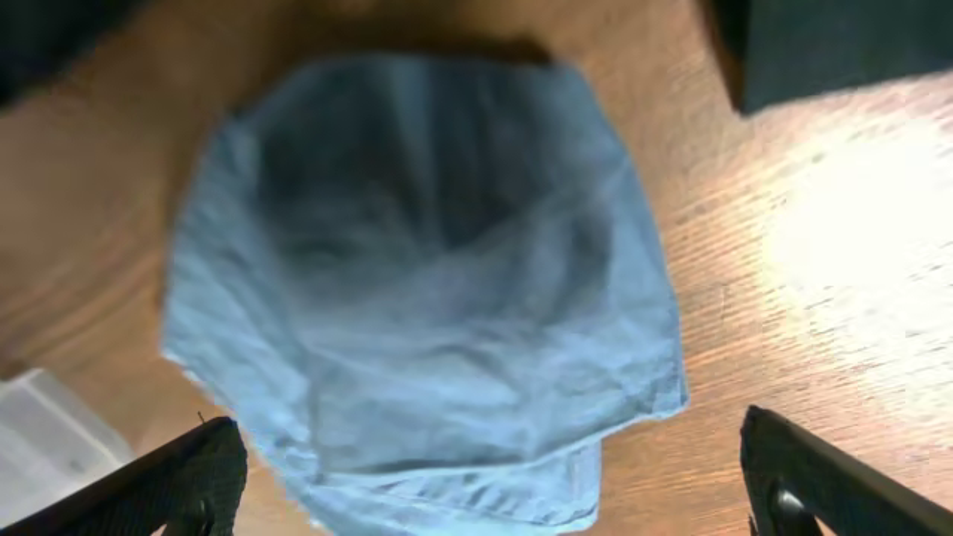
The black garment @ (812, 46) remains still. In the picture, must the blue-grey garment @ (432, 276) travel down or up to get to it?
up
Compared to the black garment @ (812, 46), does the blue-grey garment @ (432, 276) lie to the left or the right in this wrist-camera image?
left
